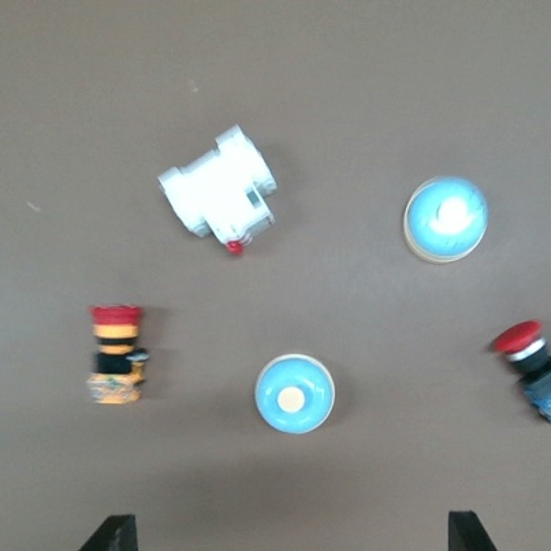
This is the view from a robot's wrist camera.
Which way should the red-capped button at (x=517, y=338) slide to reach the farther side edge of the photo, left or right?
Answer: left
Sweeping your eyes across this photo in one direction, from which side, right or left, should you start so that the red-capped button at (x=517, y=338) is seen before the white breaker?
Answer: right
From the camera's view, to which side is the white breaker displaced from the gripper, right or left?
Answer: left
